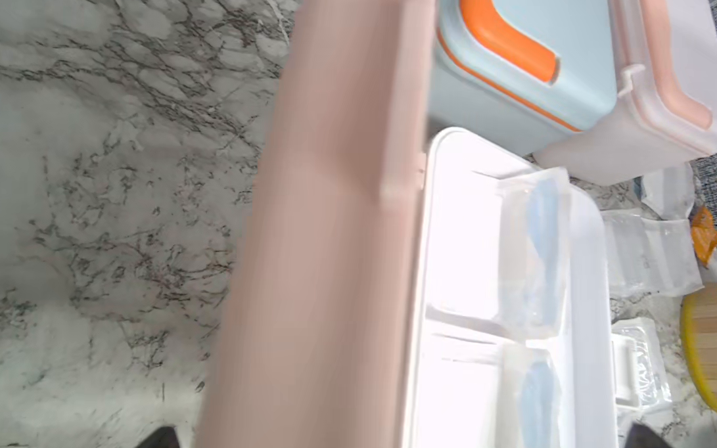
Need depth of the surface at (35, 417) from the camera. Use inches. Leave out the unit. 9.6
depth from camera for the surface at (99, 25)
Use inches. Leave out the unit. 11.5
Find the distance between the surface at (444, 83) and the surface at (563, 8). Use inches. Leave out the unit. 3.9
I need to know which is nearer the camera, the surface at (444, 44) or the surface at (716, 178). surface at (444, 44)
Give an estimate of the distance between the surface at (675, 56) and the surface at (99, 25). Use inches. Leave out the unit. 18.0
